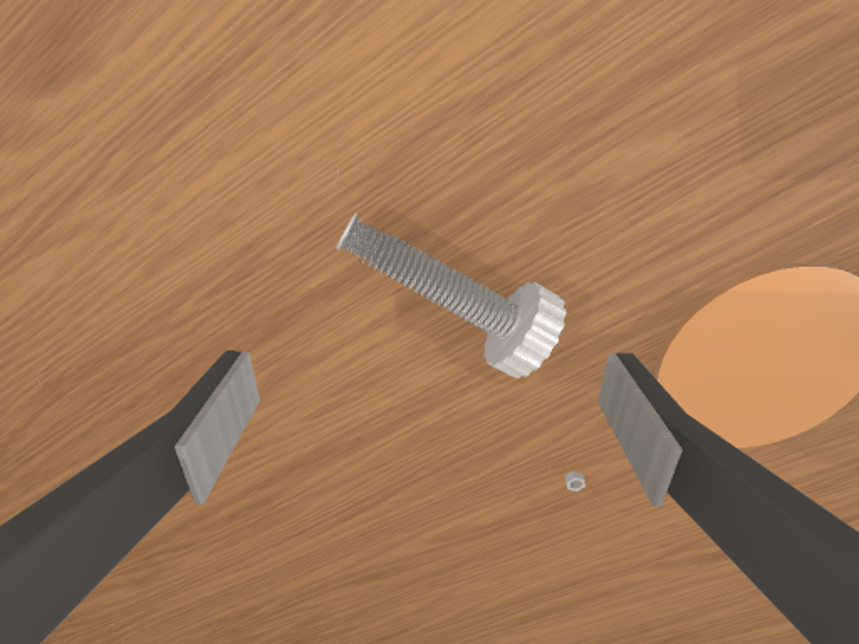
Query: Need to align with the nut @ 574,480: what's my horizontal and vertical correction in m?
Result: right: 0.080, down: 0.117
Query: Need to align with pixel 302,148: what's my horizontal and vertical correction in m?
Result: left: 0.048, up: 0.053
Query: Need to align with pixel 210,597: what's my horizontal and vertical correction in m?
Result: left: 0.152, down: 0.239
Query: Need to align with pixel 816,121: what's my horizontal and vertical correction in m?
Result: right: 0.142, up: 0.062
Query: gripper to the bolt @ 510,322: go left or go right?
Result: right
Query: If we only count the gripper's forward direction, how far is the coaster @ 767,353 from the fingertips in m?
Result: 0.069
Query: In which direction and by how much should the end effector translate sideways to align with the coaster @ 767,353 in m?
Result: right: 0.156
